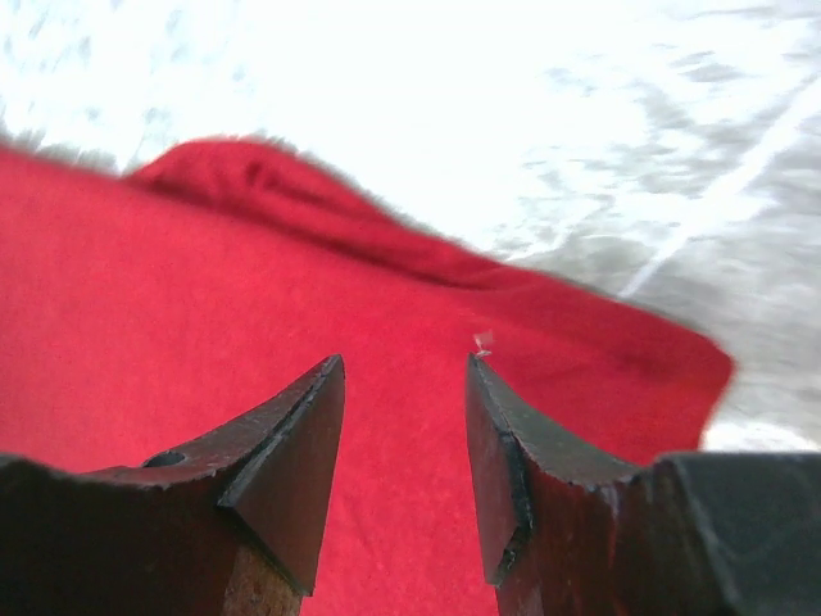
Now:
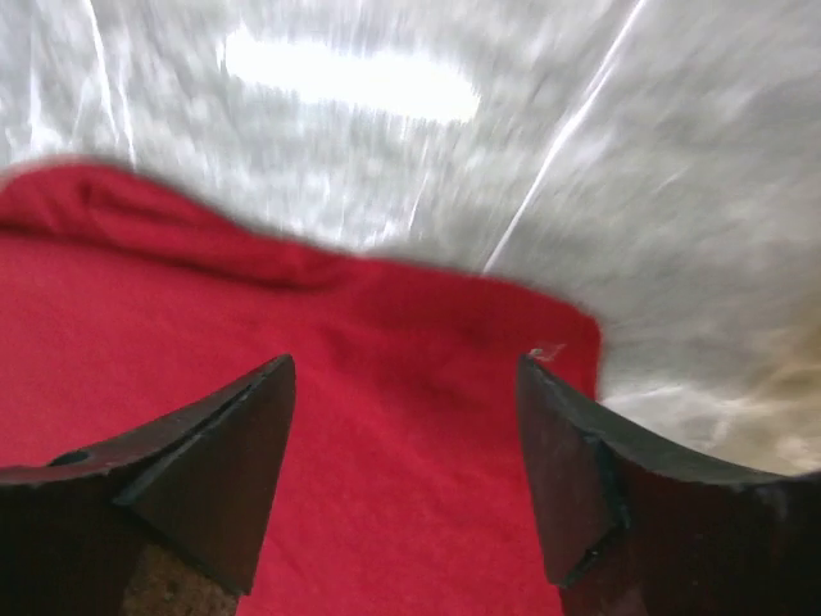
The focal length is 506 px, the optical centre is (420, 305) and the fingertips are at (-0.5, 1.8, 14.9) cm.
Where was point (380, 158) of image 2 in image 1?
[541, 183]
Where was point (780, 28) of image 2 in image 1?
out of view
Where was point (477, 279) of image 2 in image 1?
[611, 304]
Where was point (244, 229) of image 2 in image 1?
[401, 224]
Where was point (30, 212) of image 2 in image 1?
[199, 183]
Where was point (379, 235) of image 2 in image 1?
[527, 250]
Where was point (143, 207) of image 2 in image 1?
[304, 191]
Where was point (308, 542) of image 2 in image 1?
[384, 520]
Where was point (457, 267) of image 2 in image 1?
[594, 291]
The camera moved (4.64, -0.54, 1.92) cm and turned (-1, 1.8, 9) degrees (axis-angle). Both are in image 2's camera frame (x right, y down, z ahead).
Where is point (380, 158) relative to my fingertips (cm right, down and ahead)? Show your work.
Same point in image 1: (541, 183)
Lens distortion: small
Corrected for the turn = (541, 183) rotated by (1, -1.8, -9) degrees = (504, 158)
Disparity in x = 504 − 380 = 124 px
Pixels from centre = 504 − 420 = 84 px
Depth = (focal length × move right − pixels from centre × move ahead) ÷ disparity = (506 × 4.64 − 84 × 1.92) ÷ 124 = (2347.84 − 161.28) ÷ 124 = 2186.56 ÷ 124 = 17.6 cm
Right of the camera = (x − centre x) × depth ÷ focal length = (380 − 420) × 17.6 ÷ 506 = -1.4 cm
Down from the camera = (y − centre y) × depth ÷ focal length = (158 − 305) × 17.6 ÷ 506 = -5.1 cm
From the fingertips = (right, down, depth) − fingertips = (-1.4, -5.1, 17.6) − (-0.5, 1.8, 14.9) = (-0.9, -6.9, 2.7) cm
Between the fingers? no
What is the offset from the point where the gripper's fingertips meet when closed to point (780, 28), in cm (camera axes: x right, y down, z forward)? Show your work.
Same point in image 1: out of view, so can't triangulate
Estimated depth ≈ 12.9 cm
Right of the camera = (x − centre x) × depth ÷ focal length = (780 − 420) × 12.9 ÷ 506 = 9.2 cm
Down from the camera = (y − centre y) × depth ÷ focal length = (28 − 305) × 12.9 ÷ 506 = -7.1 cm
From the fingertips = (right, down, depth) − fingertips = (9.2, -7.1, 12.9) − (-0.5, 1.8, 14.9) = (9.7, -8.9, -2.0) cm
Between the fingers? no
